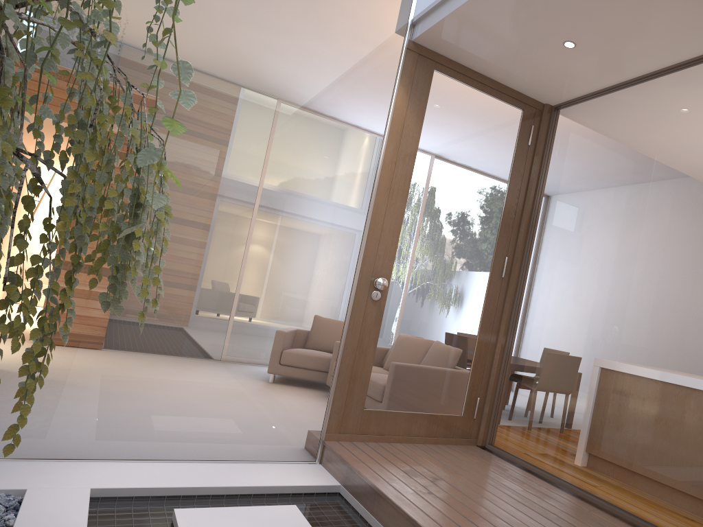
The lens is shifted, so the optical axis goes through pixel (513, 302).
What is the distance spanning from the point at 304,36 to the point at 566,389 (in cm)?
252

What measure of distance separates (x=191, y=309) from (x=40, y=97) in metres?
1.13

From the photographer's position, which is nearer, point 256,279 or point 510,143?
point 256,279

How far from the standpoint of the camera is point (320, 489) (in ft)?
9.95

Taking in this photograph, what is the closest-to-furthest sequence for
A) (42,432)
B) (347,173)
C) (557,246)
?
1. (42,432)
2. (347,173)
3. (557,246)

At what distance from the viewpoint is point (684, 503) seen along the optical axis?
268 cm

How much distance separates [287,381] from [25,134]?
1.66m

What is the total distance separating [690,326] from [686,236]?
1.56 ft

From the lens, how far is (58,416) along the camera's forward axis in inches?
106

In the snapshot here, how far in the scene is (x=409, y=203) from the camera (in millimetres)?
3616

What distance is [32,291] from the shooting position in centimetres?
105

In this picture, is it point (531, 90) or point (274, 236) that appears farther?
point (531, 90)

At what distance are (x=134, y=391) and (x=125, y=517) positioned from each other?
2.40 feet

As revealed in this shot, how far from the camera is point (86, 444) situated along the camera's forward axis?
276 centimetres

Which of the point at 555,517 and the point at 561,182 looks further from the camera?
the point at 561,182

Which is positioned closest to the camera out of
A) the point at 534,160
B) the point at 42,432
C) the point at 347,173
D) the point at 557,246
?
the point at 42,432

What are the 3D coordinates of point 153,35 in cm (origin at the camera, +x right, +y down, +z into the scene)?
(-79, -58, 124)

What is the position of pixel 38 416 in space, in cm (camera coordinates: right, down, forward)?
(-217, 53, 265)

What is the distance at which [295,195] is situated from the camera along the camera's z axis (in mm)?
3219

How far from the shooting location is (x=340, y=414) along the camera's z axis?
11.3 feet

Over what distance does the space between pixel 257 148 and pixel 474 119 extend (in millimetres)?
1386

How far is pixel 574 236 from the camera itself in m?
3.69

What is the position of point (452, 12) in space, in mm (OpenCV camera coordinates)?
(-361, -1566, 3118)
